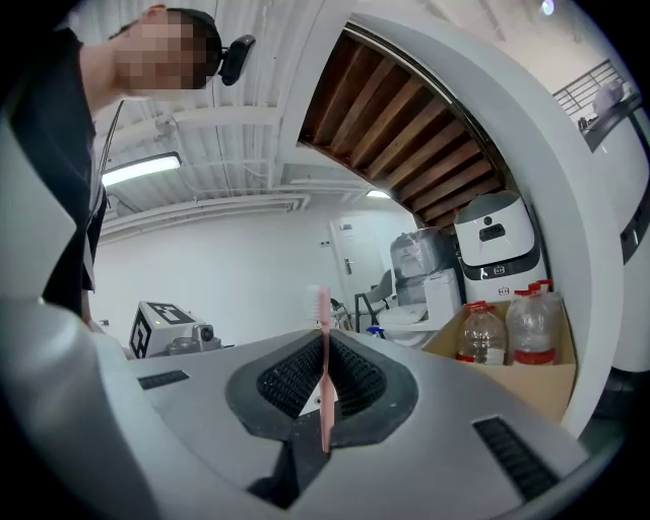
<question>If I'm looking through this camera, how far away is the surface at [390, 291]? A rough figure will do.</question>
<answer>roughly 152 centimetres</answer>
<question>From the camera, how far is the surface at [373, 219]? A rough figure will do.</question>
<answer>roughly 363 centimetres</answer>
<question>Kindly provide the distance between the surface at [423, 194] and the surface at [266, 233]. A rough figure will do.</question>
<answer>roughly 260 centimetres</answer>
<question>Estimate how far the surface at [390, 291] lies from the surface at [346, 143] in the physical scene. A rough figure will do.</question>
<answer>roughly 173 centimetres</answer>
<question>How much more remote from the camera is the surface at [266, 233] than the surface at [346, 143]? A rough figure will do.</question>
<answer>roughly 115 centimetres</answer>
<question>Work out how far the surface at [322, 116] is from the camera's viewpoint. A rough figure will do.</question>
<answer>roughly 128 centimetres</answer>
<question>the camera and the surface at [423, 194] less than 100 centimetres apart?</question>
<answer>no</answer>
<question>How far is the surface at [294, 176] from me, looking through this camera? A rough figure will do.</question>
<answer>roughly 230 centimetres</answer>
